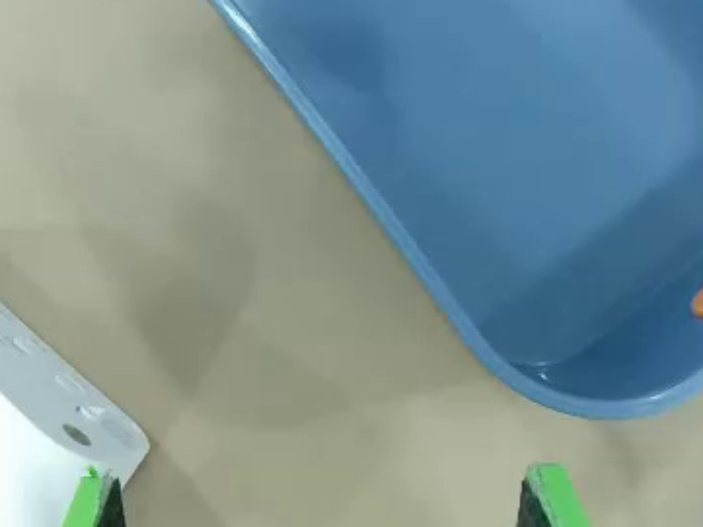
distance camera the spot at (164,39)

about 0.264m

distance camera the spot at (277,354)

about 0.242m

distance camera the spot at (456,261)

about 0.232m

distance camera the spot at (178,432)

about 0.239m

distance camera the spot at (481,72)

about 0.243m

